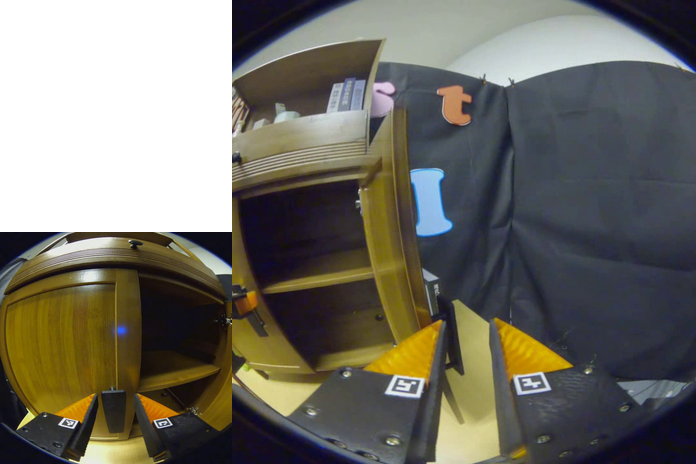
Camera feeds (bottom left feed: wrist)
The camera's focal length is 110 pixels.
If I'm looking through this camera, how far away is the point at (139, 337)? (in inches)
4.8in
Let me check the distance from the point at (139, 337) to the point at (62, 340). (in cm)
10.4cm
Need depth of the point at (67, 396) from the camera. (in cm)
15.0cm
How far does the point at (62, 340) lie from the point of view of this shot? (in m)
0.130m
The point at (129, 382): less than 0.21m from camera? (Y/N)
Y
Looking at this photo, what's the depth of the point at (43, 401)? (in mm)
151mm
